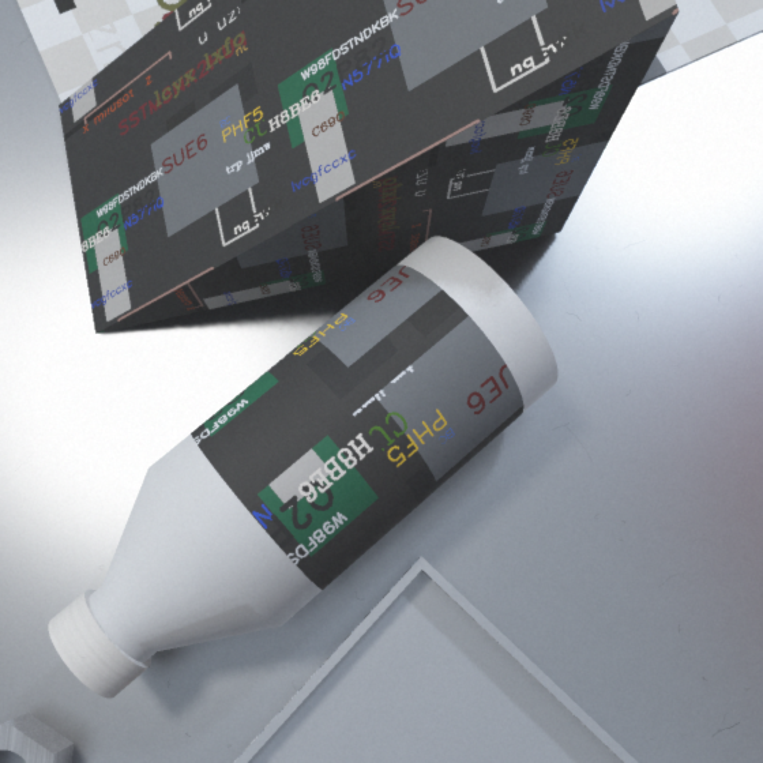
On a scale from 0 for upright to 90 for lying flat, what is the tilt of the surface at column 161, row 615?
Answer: 52 degrees
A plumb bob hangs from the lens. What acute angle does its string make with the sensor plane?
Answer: 76 degrees
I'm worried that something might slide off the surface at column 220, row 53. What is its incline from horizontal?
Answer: 35 degrees
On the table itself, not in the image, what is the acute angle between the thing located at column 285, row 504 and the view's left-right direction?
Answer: 41 degrees
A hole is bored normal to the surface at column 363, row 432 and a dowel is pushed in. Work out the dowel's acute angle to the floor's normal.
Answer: 14 degrees
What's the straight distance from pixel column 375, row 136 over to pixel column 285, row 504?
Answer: 10.8 centimetres
